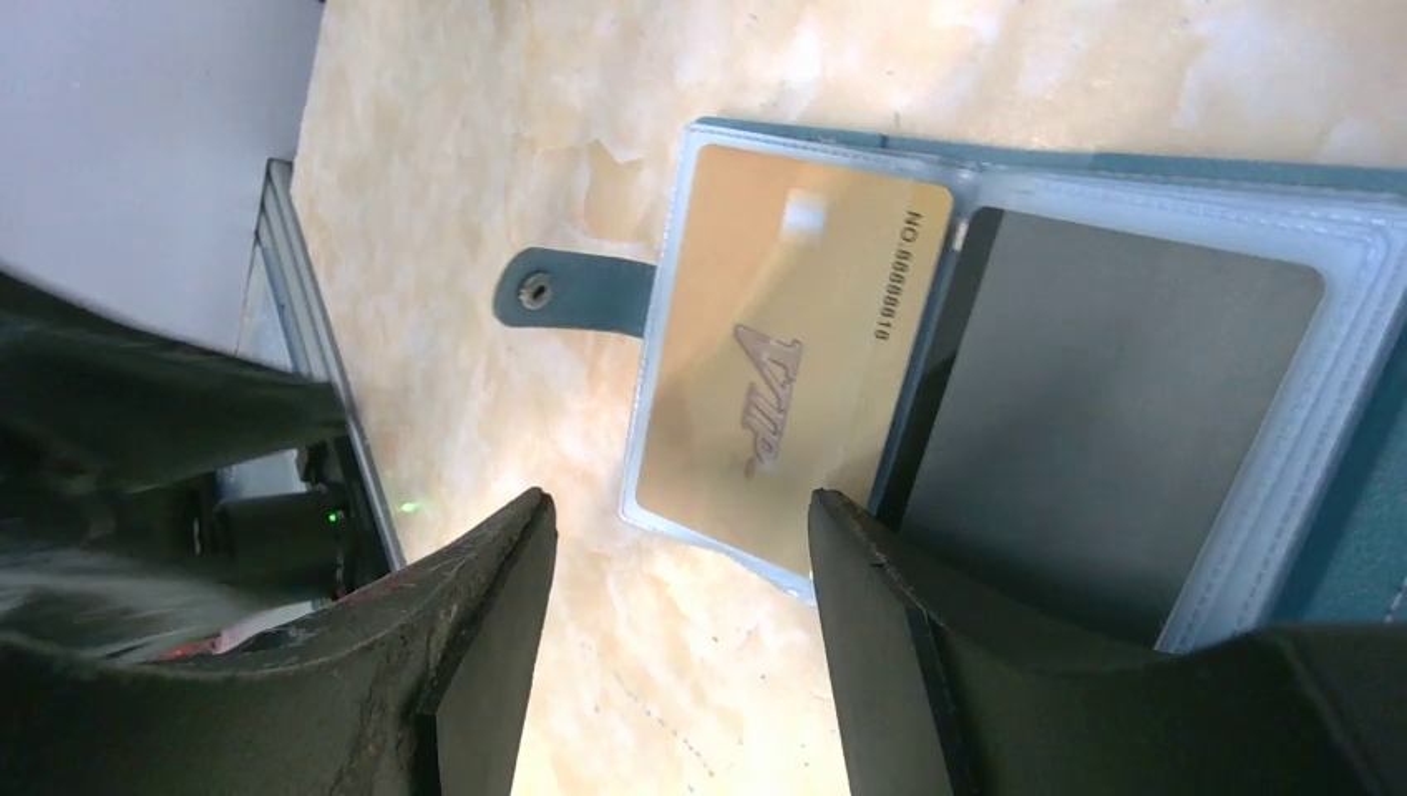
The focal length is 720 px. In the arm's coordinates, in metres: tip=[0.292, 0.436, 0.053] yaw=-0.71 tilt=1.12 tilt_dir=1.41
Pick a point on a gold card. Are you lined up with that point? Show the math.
Gold card: pixel (813, 236)
Going straight down, the gripper lands at: (760, 493)
Gap right in the picture ≈ 0.018 m
Gap up in the picture ≈ 0.055 m
Picture right, in the arm's axes = (cos(yaw), sin(yaw)) = (cos(-0.71), sin(-0.71)) = (0.758, -0.652)
Picture up, in the arm's axes = (-sin(yaw), cos(yaw)) = (0.652, 0.758)
Move = gap right × picture right + gap up × picture up = 0.018 × (0.758, -0.652) + 0.055 × (0.652, 0.758) = (0.050, 0.030) m
Goal = tip + move = (0.292, 0.436) + (0.050, 0.030) = (0.342, 0.466) m
Length of the move = √(0.050² + 0.030²) = 0.058 m
Lined up (within 0.02 m)? 0.058 ≥ 0.02, so no
